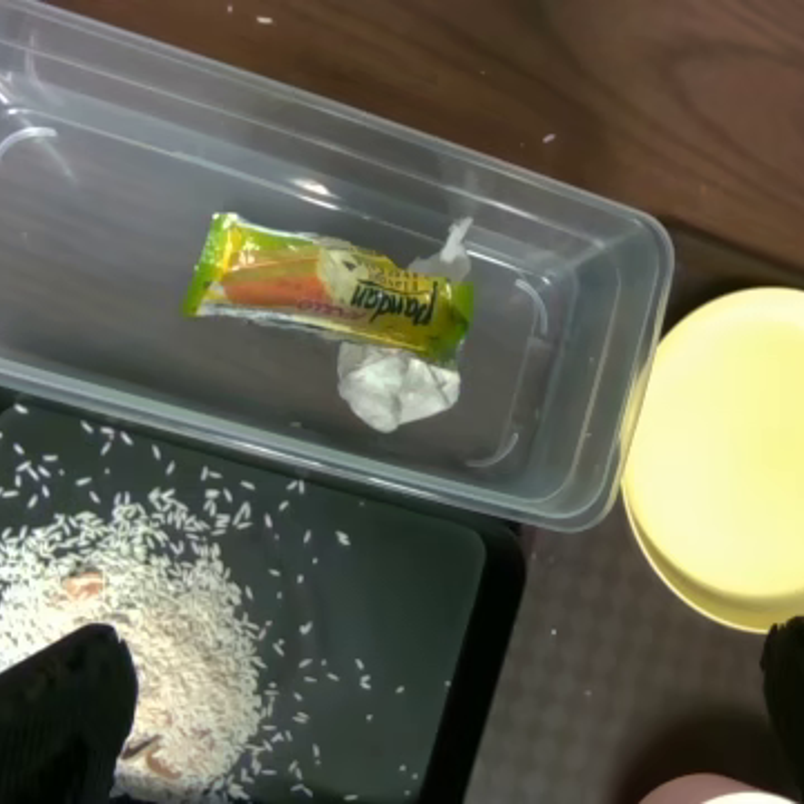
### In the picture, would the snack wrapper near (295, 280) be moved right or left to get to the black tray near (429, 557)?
right

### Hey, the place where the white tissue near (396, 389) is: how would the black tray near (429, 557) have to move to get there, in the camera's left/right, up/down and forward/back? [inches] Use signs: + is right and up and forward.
-0.6, 3.4, -1.4

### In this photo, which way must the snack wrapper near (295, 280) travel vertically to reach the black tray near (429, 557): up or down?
down

